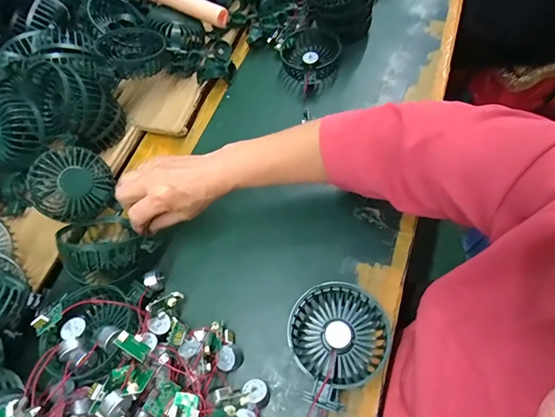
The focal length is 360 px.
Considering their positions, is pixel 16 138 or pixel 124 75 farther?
pixel 124 75

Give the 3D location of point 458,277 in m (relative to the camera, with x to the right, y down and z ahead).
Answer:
(0.151, 0.058, 0.303)

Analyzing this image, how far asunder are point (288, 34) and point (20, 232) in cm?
48.1

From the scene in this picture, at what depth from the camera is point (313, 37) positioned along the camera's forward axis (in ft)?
1.890

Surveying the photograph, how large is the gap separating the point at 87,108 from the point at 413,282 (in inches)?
20.74

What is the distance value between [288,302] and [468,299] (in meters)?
0.180

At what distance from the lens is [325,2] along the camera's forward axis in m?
0.538

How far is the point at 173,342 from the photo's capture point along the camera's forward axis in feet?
1.117

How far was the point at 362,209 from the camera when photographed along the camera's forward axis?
436mm

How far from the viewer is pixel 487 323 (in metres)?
0.274

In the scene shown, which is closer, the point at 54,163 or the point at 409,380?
the point at 409,380

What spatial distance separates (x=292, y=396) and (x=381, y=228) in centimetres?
20.2

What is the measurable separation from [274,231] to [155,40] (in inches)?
12.64

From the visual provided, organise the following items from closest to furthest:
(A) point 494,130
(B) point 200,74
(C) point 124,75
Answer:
(A) point 494,130
(C) point 124,75
(B) point 200,74

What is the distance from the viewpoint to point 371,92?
1.739 ft

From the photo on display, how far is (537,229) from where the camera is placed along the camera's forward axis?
0.225 meters

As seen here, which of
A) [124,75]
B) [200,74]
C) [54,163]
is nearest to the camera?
[54,163]

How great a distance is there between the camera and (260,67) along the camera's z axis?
59.3 cm

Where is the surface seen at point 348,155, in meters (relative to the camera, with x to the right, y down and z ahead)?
(0.067, -0.050, 0.344)

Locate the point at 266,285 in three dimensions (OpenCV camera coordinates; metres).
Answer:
(-0.013, 0.087, 0.410)

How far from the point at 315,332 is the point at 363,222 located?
0.471 ft

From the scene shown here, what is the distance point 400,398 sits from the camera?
371 millimetres
